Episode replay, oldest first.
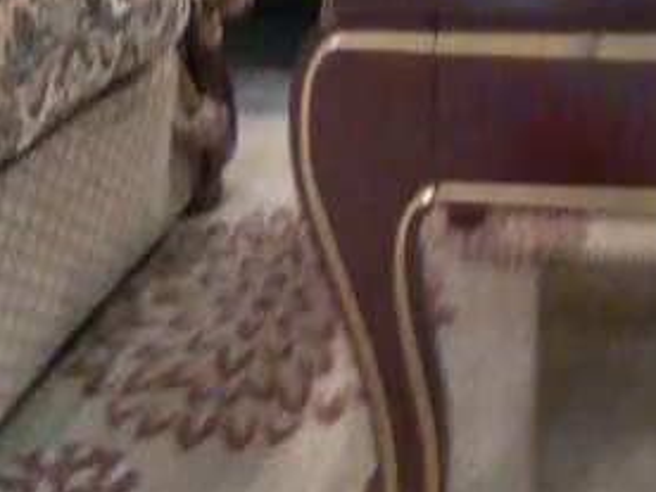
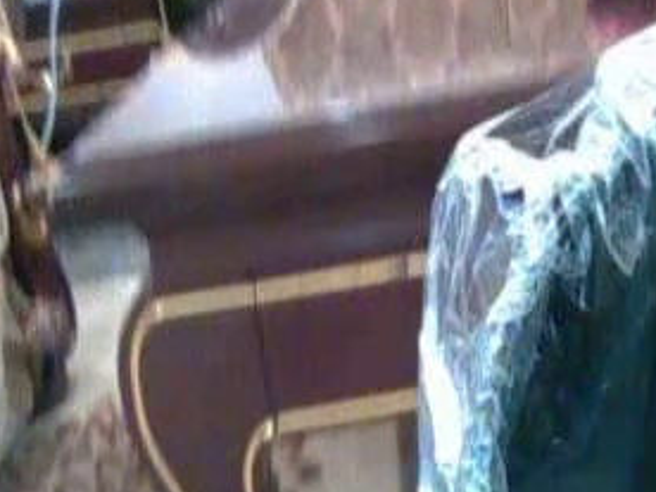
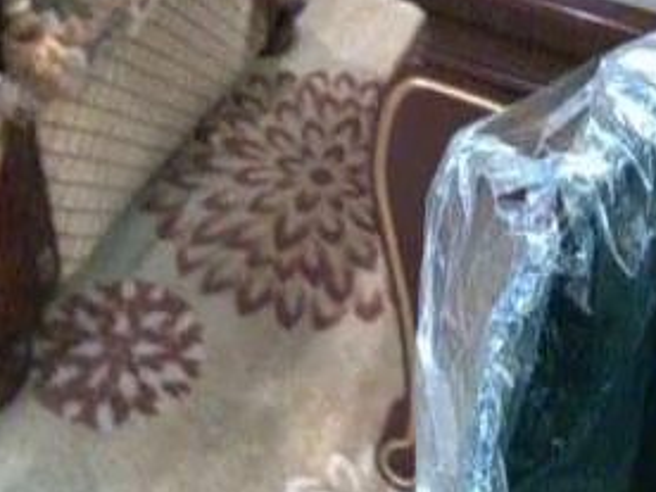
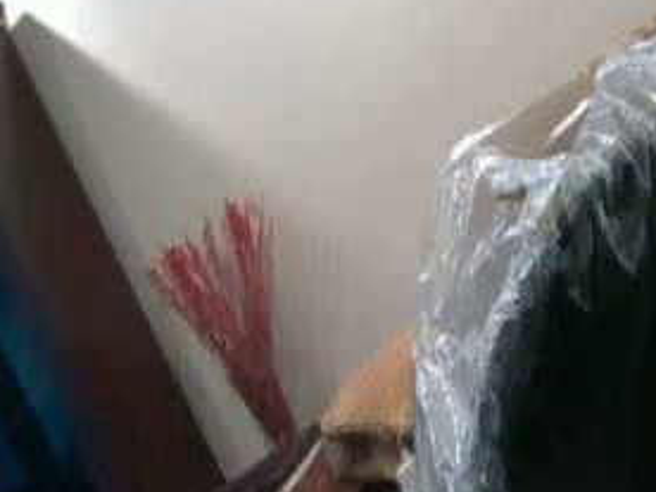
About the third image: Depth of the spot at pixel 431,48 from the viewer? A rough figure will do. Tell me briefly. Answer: It's about 27 inches away.
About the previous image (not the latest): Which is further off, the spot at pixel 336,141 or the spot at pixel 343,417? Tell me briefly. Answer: the spot at pixel 336,141
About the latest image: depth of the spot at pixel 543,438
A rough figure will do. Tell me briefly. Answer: About 8 inches.
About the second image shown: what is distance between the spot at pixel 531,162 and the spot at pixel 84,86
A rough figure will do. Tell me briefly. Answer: Estimated: 72 inches.
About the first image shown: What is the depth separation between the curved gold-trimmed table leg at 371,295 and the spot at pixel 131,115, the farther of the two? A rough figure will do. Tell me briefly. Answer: 21 inches behind.
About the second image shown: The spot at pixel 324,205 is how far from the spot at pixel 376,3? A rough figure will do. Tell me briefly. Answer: About 15 inches, straight-line.
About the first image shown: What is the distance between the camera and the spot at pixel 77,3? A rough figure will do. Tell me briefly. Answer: Around 37 inches.
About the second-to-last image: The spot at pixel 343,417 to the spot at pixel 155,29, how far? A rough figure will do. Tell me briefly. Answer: approx 19 inches
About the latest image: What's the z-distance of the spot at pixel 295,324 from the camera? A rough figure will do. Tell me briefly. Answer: I'd say 101 inches.
